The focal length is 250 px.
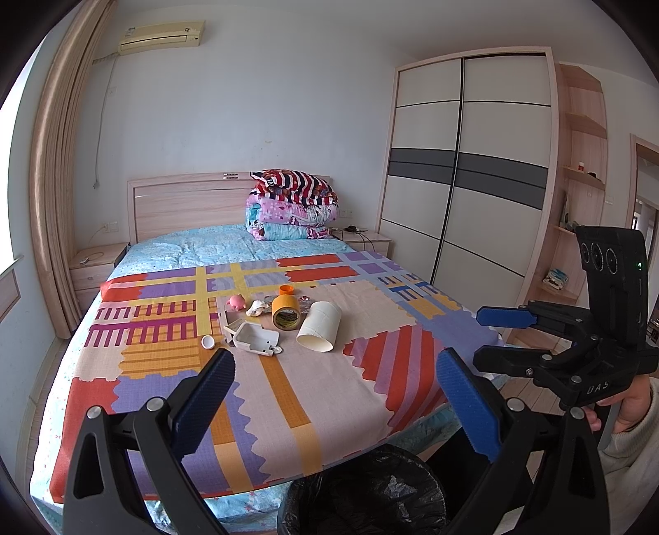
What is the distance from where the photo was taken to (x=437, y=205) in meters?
2.009

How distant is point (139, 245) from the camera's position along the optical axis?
1470 millimetres

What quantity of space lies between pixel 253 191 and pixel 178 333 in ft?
5.688

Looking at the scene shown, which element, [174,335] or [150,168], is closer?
[174,335]

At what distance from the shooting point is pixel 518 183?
1.341 m

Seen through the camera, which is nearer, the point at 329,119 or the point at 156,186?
the point at 156,186

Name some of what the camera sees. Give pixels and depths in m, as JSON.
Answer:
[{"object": "white foam box", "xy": [255, 338], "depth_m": 0.364}, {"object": "small white cap", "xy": [208, 342], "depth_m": 0.336}, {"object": "pink toy", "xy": [237, 302], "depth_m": 0.426}, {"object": "black-lined trash bin", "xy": [363, 491], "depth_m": 0.340}, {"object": "wardrobe", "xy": [466, 173], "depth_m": 1.710}, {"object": "yellow tape roll", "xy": [286, 313], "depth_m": 0.425}]

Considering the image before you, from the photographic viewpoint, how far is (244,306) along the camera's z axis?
1.421 feet

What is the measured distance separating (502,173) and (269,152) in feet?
6.055

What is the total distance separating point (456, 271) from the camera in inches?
75.74

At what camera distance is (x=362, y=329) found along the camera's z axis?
0.435 meters

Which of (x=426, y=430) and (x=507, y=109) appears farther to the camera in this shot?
(x=507, y=109)

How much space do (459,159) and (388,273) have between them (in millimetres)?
1691

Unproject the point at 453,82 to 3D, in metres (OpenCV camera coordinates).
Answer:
(1.048, -1.774, 1.543)

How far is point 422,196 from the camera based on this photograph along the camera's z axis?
2126 mm

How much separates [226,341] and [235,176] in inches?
71.77

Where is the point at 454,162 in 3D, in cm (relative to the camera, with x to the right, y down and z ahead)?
(98.8, -99.1, 177.7)

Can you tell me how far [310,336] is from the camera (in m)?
0.398
